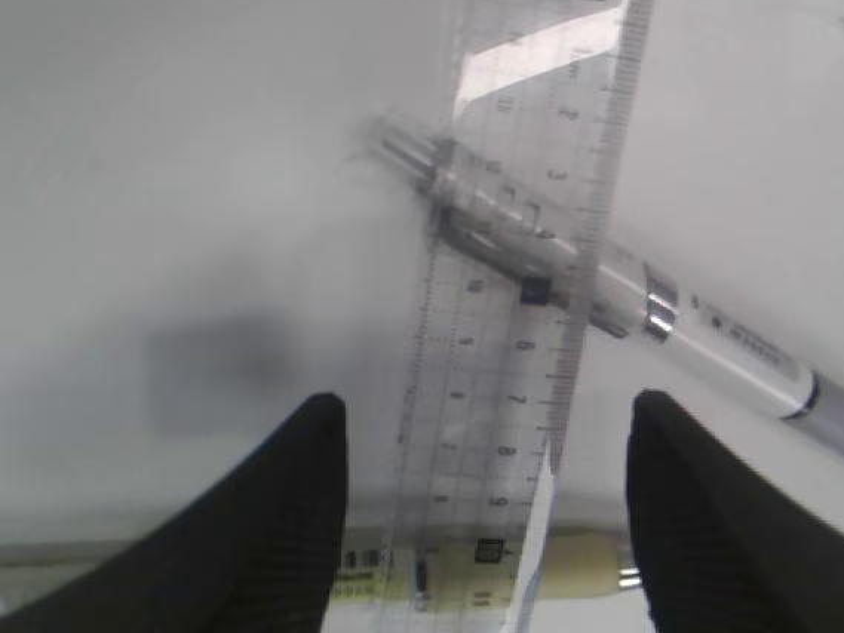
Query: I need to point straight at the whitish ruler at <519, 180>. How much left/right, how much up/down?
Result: 0.2 in right; 1.6 in up
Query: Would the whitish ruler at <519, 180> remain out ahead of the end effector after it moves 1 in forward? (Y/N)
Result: N
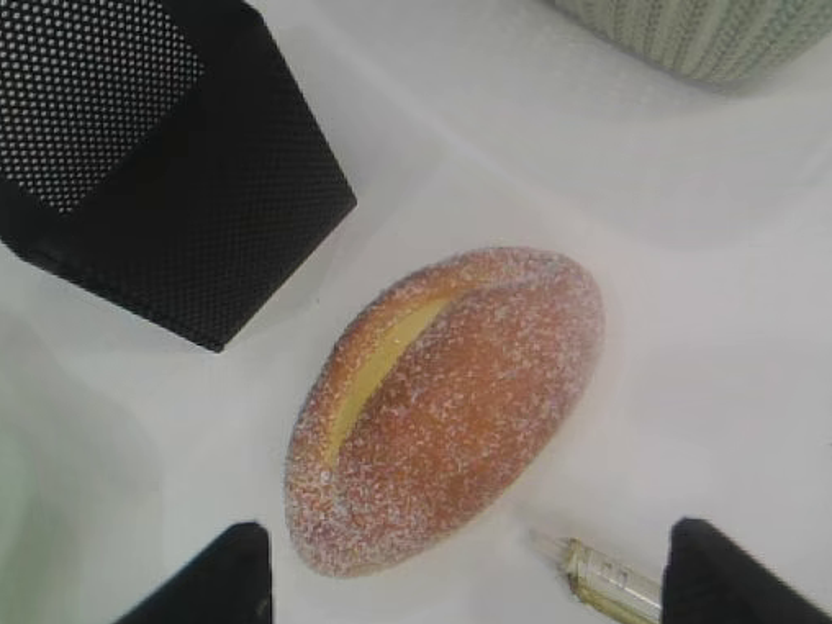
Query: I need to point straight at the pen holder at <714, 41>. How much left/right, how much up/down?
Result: 2.9 in right; 3.0 in up
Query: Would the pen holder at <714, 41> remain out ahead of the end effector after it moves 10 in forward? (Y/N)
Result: N
